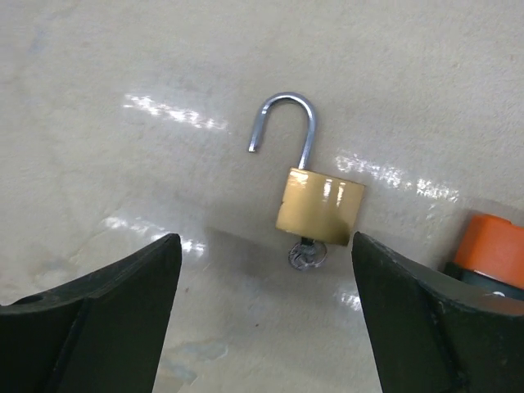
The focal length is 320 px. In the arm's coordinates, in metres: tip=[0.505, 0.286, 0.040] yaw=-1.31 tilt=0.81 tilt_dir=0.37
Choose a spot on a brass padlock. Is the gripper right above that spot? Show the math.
Brass padlock: pixel (319, 205)
Spot straight below the gripper: (269, 233)
Error right in the picture ≈ 0.025 m
Error up in the picture ≈ 0.016 m
Picture right, in the arm's axes = (cos(yaw), sin(yaw)) = (cos(-1.31), sin(-1.31)) = (0.258, -0.966)
Picture up, in the arm's axes = (-sin(yaw), cos(yaw)) = (0.966, 0.258)
Move = error right × picture right + error up × picture up = 0.025 × (0.258, -0.966) + 0.016 × (0.966, 0.258) = (0.022, -0.020) m
New position = tip + move = (0.505, 0.286) + (0.022, -0.020) = (0.527, 0.266) m
Length of the move = √(0.022² + (-0.020)²) = 0.030 m
Lined up (within 0.02 m)? 0.030 ≥ 0.02, so no
